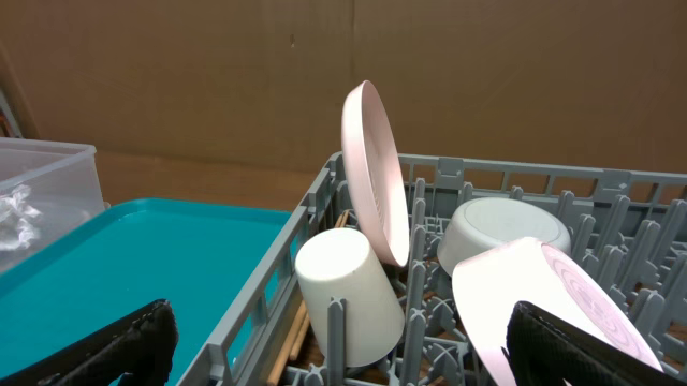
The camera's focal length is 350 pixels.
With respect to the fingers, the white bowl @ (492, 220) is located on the right.
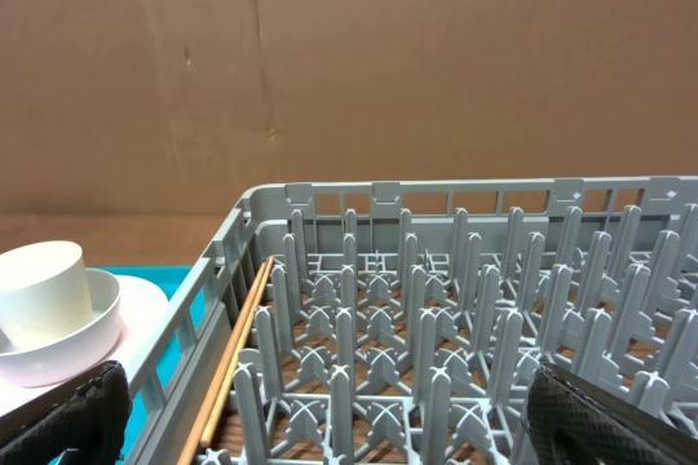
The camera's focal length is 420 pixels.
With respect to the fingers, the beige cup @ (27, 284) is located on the left.
